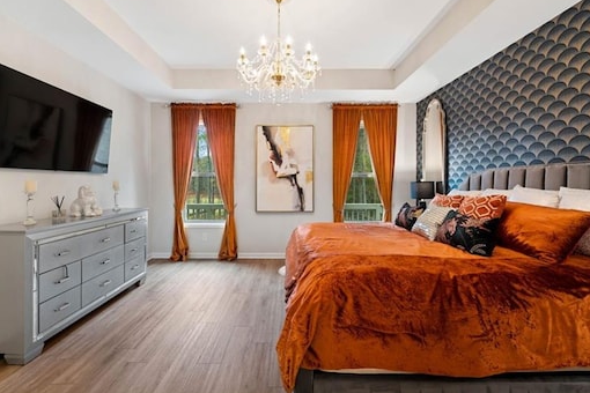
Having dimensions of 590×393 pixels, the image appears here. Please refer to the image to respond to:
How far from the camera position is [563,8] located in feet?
7.49

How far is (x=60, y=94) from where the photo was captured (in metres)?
2.93

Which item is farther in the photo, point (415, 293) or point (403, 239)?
point (403, 239)

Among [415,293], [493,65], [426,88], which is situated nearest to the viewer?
[415,293]

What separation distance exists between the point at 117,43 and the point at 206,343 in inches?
113

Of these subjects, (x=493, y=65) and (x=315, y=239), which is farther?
(x=493, y=65)

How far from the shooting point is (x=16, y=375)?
205 cm

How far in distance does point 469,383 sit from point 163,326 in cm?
236

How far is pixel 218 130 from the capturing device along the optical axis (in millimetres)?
5030

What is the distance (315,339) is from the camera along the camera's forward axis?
4.70ft

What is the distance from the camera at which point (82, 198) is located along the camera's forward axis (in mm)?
3146

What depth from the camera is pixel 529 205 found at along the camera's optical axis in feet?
7.10

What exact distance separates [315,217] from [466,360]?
386cm

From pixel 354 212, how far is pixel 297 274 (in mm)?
3504

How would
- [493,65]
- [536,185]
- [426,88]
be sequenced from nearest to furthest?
[536,185] < [493,65] < [426,88]

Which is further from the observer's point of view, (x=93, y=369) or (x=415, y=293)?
(x=93, y=369)

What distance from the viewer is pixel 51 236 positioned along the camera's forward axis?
238 centimetres

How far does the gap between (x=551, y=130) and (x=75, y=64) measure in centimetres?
461

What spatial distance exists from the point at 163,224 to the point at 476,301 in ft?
15.9

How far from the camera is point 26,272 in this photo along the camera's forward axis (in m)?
2.16

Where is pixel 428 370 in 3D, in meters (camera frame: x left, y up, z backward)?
(-0.61, -0.79, -1.44)

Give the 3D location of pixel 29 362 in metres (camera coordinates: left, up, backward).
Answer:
(1.84, -1.15, -2.19)

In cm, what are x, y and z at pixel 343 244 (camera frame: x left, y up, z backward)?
(-34, -34, -221)
